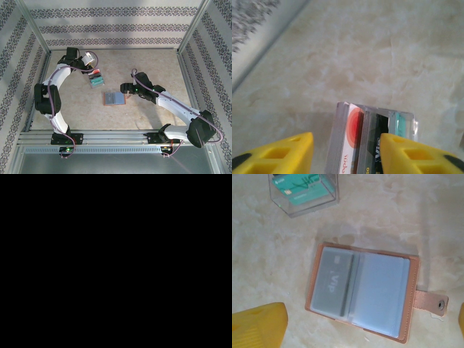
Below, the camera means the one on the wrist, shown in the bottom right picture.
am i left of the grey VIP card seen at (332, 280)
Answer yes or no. No.
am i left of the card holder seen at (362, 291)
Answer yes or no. No.
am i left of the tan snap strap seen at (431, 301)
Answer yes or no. Yes.
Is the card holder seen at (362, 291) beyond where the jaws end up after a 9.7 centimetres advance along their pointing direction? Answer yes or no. Yes.
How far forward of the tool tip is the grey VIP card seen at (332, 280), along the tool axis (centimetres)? The grey VIP card seen at (332, 280): 15.0 centimetres.
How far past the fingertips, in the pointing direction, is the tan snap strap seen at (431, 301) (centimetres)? 9.3 centimetres ahead.
